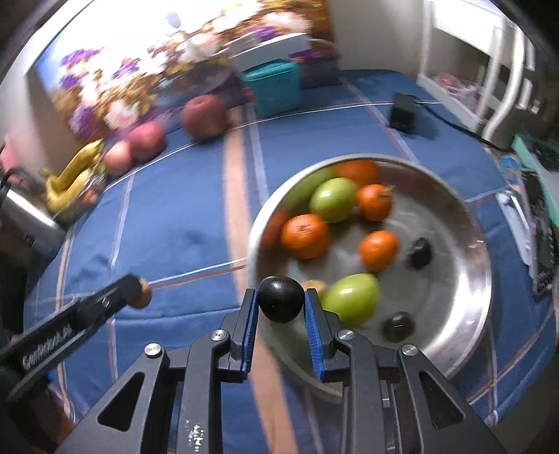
Q1. Which is nearer in depth, the small black round fruit seen at (280, 304) or the spot at (436, 223)?
A1. The small black round fruit seen at (280, 304).

Q2. Which is nearer in depth, the spot at (103, 185) or the spot at (392, 322)?
A2. The spot at (392, 322).

Q3. Which is nearer in depth, the spot at (210, 142) or the spot at (376, 258)?
A3. The spot at (376, 258).

Q4. Which is nearer in depth, the spot at (295, 100) or the spot at (389, 317)?
A4. The spot at (389, 317).

